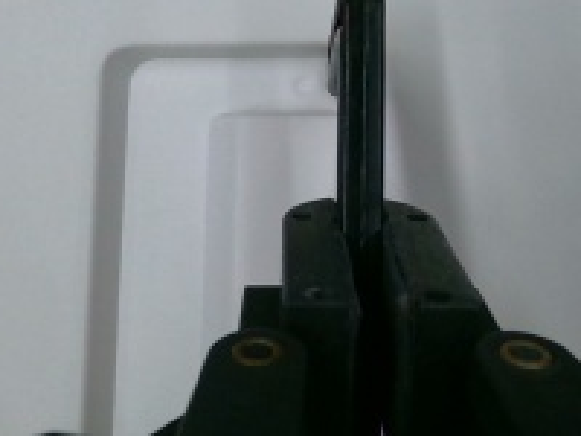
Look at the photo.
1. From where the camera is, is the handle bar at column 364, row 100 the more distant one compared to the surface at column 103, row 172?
nope
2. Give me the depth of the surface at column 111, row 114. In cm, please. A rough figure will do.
14 cm
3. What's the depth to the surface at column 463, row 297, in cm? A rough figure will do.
8 cm
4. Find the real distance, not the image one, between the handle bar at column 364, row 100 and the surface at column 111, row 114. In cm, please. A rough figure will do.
7 cm
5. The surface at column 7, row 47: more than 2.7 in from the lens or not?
yep
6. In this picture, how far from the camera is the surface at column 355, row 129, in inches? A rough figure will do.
4 in
